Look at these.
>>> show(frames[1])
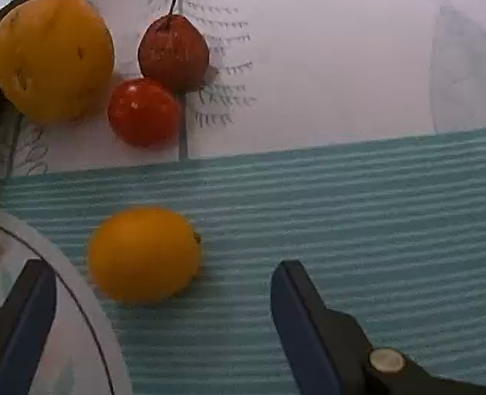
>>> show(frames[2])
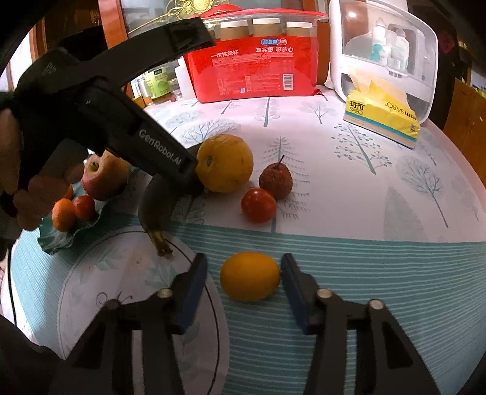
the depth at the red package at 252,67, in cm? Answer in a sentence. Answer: The red package at 252,67 has a depth from the camera of 29.6 centimeters.
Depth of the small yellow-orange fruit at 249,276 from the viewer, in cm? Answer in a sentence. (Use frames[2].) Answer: The depth of the small yellow-orange fruit at 249,276 is 9.9 centimeters.
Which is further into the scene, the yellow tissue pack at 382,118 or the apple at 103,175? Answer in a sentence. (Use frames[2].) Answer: Of the pair the yellow tissue pack at 382,118 and the apple at 103,175, the one farther out is the yellow tissue pack.
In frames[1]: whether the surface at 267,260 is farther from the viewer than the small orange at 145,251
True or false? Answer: True.
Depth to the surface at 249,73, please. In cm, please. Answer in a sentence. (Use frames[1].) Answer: The surface at 249,73 has a depth from the camera of 19.4 centimeters.
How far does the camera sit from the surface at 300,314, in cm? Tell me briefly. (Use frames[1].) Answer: The surface at 300,314 is at a depth of 9.7 centimeters.
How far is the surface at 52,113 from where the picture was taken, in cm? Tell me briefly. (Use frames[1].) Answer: The surface at 52,113 is at a depth of 17.6 centimeters.
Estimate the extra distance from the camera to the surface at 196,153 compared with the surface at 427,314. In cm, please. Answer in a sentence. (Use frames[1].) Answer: The surface at 196,153 is farther from the camera than the surface at 427,314 by 3.7 centimeters.
